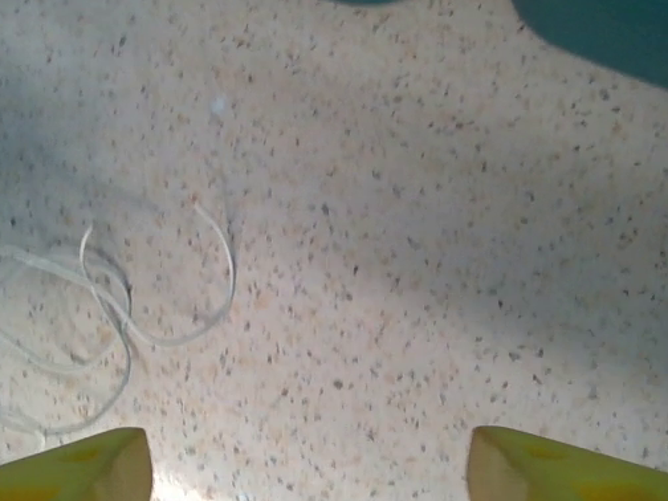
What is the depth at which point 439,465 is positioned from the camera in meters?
0.205

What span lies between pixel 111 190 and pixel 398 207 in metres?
0.135

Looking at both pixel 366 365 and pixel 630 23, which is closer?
pixel 630 23

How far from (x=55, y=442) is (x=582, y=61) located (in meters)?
0.284

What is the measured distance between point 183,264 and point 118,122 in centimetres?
7.9

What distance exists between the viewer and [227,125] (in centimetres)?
23.9

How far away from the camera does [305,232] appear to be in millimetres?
227

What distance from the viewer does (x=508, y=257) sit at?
21.5 cm

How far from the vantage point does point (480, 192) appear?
22.0 centimetres

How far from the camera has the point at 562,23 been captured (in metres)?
0.202

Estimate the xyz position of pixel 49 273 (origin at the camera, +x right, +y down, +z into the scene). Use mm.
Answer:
(-136, 11, 239)

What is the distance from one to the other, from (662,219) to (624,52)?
2.58 inches

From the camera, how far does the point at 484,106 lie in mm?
226

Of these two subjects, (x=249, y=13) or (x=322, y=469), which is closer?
(x=322, y=469)

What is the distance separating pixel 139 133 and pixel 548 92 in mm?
184

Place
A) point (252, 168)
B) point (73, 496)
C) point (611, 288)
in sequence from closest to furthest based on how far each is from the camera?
point (73, 496)
point (611, 288)
point (252, 168)

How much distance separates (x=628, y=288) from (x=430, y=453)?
10.1 cm

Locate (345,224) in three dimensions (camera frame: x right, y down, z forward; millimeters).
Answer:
(5, -11, 225)

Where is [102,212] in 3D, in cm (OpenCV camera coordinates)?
(-11.0, -1.8, 24.0)

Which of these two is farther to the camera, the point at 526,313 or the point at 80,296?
the point at 80,296

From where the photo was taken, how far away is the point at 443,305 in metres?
0.215

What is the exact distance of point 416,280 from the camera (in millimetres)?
218

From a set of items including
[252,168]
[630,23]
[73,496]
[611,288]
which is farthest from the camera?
[252,168]
